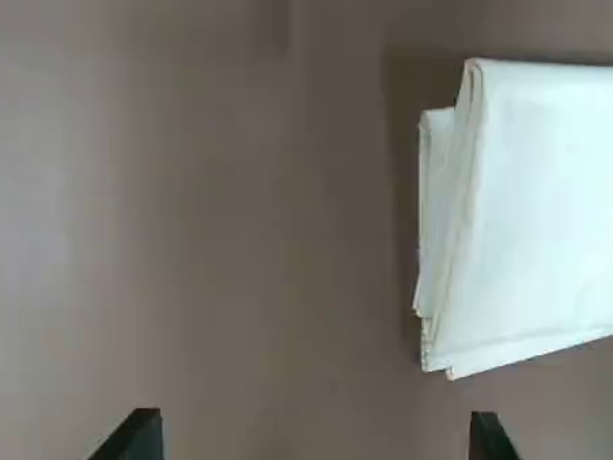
left or right from the fingertips to the cloth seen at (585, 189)	Right
the cloth ahead of fingertips along the tool axis	30.6 centimetres
Own-frame vertical TCP shift toward the cloth	Up
